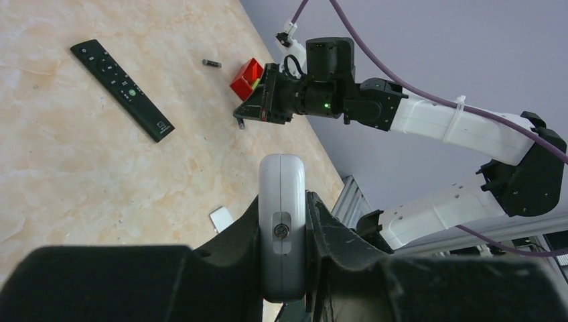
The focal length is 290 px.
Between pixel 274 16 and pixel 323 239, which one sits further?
pixel 274 16

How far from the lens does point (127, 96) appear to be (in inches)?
15.06

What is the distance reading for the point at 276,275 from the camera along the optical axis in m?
0.098

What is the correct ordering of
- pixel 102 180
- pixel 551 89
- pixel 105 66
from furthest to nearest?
1. pixel 551 89
2. pixel 105 66
3. pixel 102 180

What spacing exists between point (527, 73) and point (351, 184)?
0.490 m

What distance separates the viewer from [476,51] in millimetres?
637

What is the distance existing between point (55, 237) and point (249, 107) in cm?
34.9

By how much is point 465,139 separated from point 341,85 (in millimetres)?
192

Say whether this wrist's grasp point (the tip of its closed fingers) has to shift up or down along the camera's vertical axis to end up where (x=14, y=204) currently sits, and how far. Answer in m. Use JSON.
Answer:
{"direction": "down", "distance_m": 0.022}

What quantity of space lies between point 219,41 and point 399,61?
0.430 meters

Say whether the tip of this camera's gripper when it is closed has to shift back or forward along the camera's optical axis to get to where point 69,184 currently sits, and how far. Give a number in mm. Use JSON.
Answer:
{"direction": "forward", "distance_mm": 157}

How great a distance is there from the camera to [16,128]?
288 millimetres

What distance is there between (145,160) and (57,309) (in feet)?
1.290

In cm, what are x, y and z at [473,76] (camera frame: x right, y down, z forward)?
(42.5, -19.4, 66.0)

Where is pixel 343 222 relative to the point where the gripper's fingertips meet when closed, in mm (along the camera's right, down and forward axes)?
(143, 140, 602)

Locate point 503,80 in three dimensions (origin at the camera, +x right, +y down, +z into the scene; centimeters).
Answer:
(48.0, -18.1, 64.0)

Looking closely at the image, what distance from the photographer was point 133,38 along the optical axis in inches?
17.36

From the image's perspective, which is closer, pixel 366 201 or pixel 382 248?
pixel 382 248

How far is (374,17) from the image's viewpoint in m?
0.690

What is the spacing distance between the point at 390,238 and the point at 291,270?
47.5 centimetres

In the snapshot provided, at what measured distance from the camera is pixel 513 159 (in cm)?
39.1

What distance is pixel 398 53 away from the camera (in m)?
0.701

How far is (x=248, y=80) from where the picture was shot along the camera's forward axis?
24.35 inches

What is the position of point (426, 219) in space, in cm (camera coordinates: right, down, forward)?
(23.5, 9.9, 49.2)

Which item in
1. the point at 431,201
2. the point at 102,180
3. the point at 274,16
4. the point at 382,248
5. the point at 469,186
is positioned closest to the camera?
the point at 102,180

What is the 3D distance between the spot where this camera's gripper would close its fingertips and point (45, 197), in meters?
0.280

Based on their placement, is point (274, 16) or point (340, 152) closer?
point (274, 16)
